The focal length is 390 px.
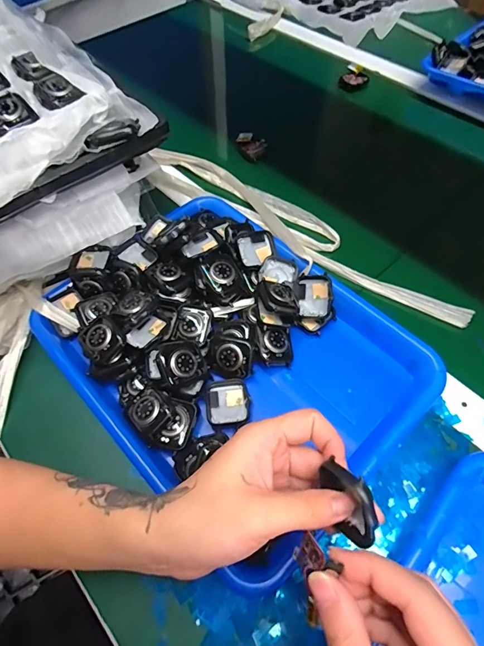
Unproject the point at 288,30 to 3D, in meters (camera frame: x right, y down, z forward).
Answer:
(0.087, -0.554, 0.732)

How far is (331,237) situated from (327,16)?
1.796 ft

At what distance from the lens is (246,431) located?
24.3cm

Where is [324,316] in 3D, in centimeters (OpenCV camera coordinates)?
(8.1, -0.6, 37.8)

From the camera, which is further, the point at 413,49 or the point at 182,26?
the point at 182,26

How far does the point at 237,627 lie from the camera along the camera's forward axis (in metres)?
0.271

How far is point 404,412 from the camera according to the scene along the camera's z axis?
1.045 feet

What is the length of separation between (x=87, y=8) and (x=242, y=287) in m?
1.366

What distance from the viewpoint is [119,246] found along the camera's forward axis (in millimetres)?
414

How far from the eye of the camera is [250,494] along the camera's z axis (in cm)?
21.6

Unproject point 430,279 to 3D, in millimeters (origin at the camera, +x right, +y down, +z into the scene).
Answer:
(205, -47, 418)

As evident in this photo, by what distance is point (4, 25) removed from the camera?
0.397 meters

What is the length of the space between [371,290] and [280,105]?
0.794 m

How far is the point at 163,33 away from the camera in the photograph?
2.699ft

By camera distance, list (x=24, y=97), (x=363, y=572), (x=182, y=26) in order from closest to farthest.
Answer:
(x=363, y=572) → (x=24, y=97) → (x=182, y=26)

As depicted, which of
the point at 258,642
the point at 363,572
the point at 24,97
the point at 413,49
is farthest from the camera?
the point at 413,49

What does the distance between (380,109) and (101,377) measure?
60.9cm

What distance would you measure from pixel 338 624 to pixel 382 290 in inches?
12.08

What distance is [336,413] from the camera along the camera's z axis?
352 millimetres

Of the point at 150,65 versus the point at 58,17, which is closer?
the point at 150,65

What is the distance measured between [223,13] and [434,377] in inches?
34.76

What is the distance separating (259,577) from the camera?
0.267 meters

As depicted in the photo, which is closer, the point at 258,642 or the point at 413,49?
the point at 258,642
